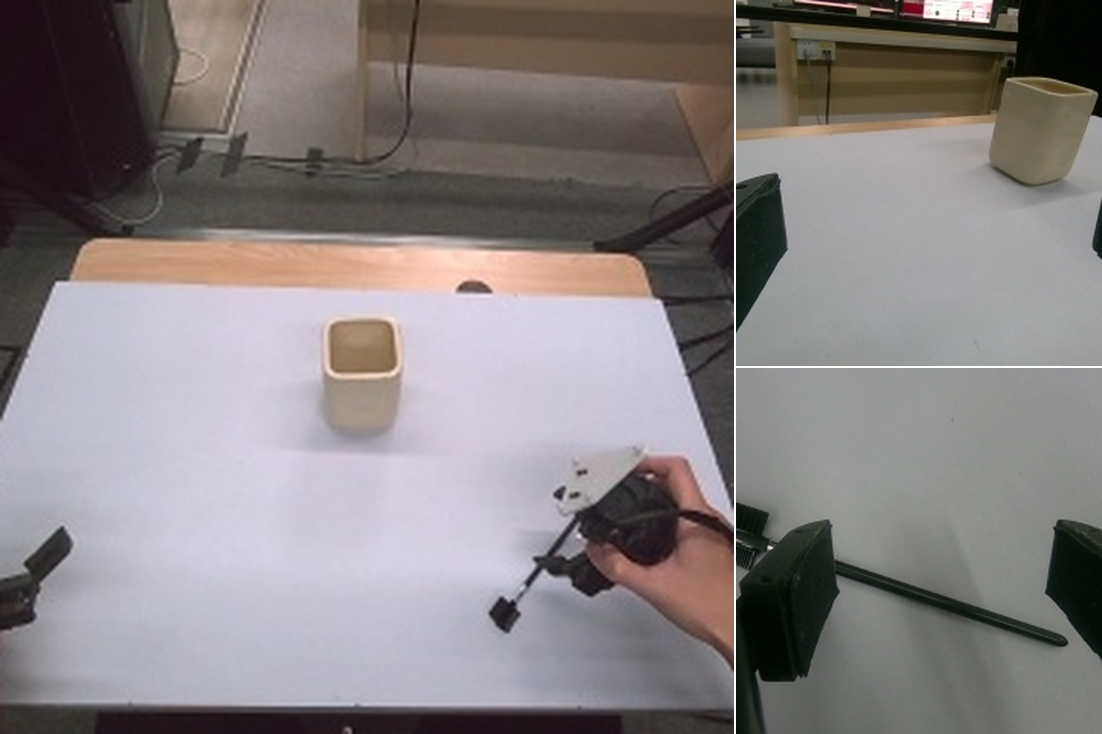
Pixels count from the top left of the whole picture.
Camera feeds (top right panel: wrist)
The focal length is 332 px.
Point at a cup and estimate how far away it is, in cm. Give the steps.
Position in the image: (1041, 130)
Opposite edges: (995, 120), (1081, 142)
Apparent size = √((1081 − 995)² + (142 − 120)²) = 89 px
Actual size ≈ 9.9 cm
Distance from the camera = focal length × actual size ÷ apparent size = 332 × 9.9 ÷ 89 = 36.9 cm
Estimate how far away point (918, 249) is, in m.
0.269
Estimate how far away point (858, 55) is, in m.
1.616
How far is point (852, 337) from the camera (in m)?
0.193
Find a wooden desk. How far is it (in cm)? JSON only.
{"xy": [887, 75], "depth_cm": 173.2}
